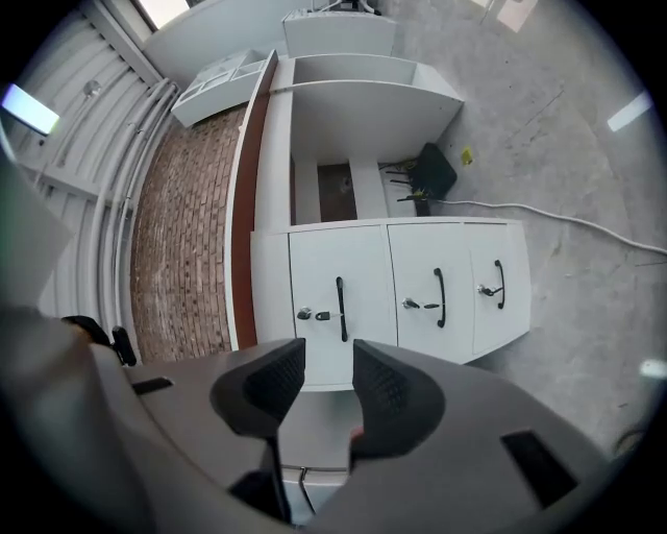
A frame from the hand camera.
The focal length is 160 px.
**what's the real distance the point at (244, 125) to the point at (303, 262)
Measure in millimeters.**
Somewhere around 333 millimeters.

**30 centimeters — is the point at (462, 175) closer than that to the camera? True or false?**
false

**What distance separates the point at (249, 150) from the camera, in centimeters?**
Roughly 27.9 centimeters.

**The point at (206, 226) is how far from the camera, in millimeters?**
Roughly 870 millimeters from the viewpoint.

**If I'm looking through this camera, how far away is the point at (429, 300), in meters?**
The point at (429, 300) sits about 0.264 meters away.

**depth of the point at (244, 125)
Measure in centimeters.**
25.5 centimeters, roughly.

